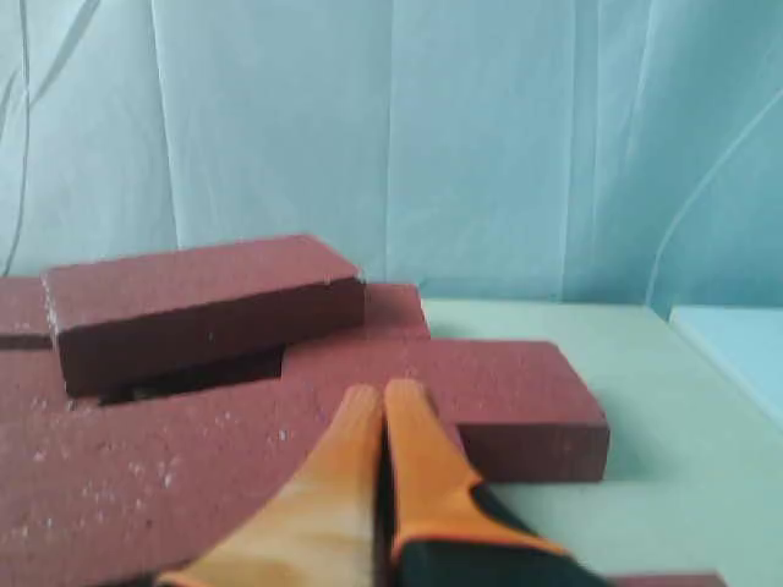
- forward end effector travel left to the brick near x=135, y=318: 0.282 metres
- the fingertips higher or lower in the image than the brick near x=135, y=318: lower
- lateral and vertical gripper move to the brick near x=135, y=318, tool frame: 0.173 metres left / 0.107 metres down
